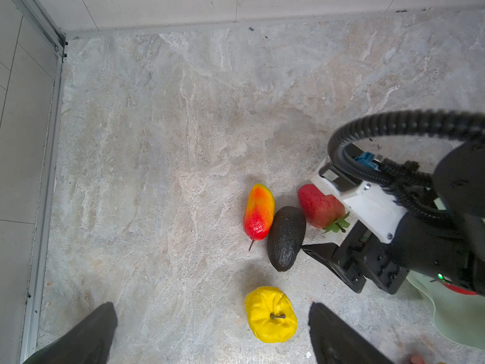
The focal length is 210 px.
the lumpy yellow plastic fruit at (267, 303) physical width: 6.1cm
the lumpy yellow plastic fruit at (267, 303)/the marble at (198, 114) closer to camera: the lumpy yellow plastic fruit
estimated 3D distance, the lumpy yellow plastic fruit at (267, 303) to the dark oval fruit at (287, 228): 9.9cm
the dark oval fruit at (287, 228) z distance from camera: 30.0cm
